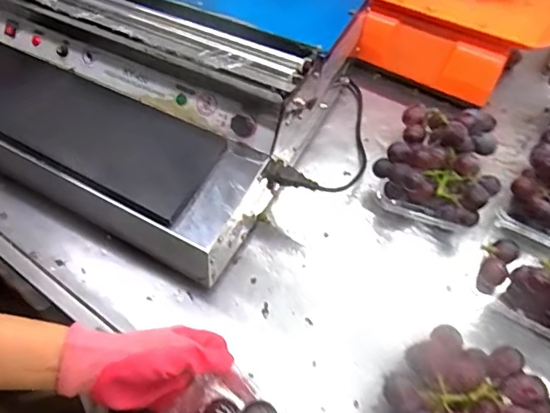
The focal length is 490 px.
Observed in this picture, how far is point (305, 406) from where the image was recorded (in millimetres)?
534

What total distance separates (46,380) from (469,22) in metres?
0.698

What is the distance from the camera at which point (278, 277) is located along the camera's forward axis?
23.94 inches

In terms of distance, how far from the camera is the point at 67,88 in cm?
64.3

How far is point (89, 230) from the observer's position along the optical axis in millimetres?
632

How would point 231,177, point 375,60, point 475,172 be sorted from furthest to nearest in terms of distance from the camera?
point 375,60
point 475,172
point 231,177

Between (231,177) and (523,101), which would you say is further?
(523,101)

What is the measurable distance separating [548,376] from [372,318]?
0.192 meters

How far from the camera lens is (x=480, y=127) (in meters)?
0.664

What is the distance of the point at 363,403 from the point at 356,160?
12.72 inches

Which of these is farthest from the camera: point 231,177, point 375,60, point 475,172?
point 375,60

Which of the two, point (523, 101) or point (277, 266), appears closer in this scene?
point (277, 266)

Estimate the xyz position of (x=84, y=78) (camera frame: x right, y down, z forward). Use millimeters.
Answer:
(-260, -175, 635)

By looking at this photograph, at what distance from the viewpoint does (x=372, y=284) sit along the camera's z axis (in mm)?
628

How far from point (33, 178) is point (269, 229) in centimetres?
33.8

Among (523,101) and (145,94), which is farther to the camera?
(523,101)

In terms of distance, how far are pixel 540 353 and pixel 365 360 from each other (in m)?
0.190

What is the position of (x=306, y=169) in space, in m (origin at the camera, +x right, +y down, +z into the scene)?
(0.040, -0.052, 0.704)

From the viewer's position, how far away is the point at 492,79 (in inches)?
28.87

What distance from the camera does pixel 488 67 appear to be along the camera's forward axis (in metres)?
0.728

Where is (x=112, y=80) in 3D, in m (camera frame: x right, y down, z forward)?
(-0.216, -0.167, 0.622)

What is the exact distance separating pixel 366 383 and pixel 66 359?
0.325 m

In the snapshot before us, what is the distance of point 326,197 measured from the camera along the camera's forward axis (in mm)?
673
